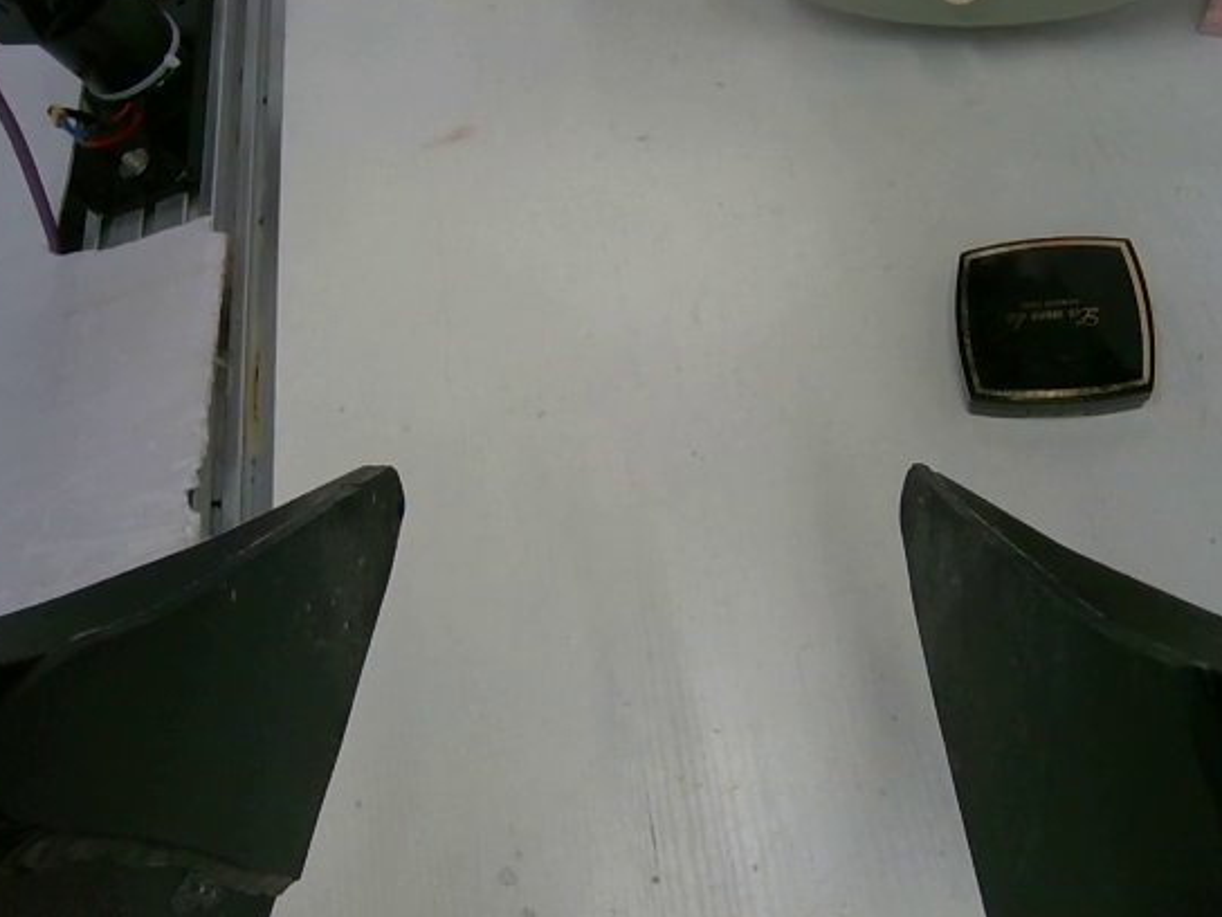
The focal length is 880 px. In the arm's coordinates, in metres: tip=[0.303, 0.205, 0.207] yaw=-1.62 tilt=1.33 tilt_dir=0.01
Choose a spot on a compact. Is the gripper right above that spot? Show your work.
Compact: pixel (1054, 324)
Where the gripper would land: (788, 658)
Error right in the image: about 0.104 m
Error up in the image: about 0.111 m
Image right, in the arm's axes = (cos(yaw), sin(yaw)) = (cos(-1.62), sin(-1.62)) = (-0.049, -0.999)
Image up, in the arm's axes = (-sin(yaw), cos(yaw)) = (0.999, -0.049)
Move = error right * image right + error up * image up = 0.104 * (-0.049, -0.999) + 0.111 * (0.999, -0.049) = (0.106, -0.109) m
Goal = tip + move = (0.303, 0.205) + (0.106, -0.109) = (0.409, 0.096) m
Distance to move = sqrt(0.106^2 + (-0.109)^2) = 0.152 m
Lined up (within 0.02 m)? 0.152 >= 0.02, so no
